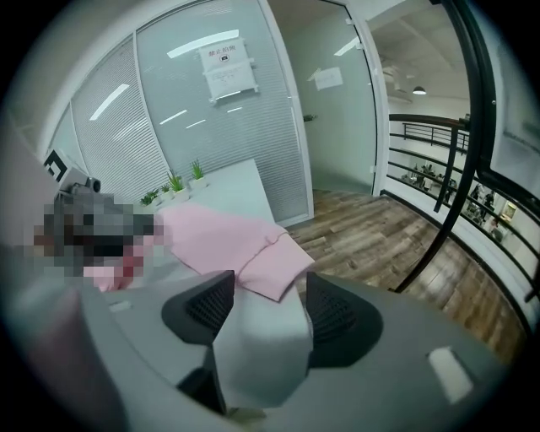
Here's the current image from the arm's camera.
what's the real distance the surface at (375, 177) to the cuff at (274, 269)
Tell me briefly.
approx 176.3 centimetres
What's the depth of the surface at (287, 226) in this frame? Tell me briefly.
It's 133.5 centimetres away.
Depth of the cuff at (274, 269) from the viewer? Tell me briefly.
Looks like 13.0 centimetres.
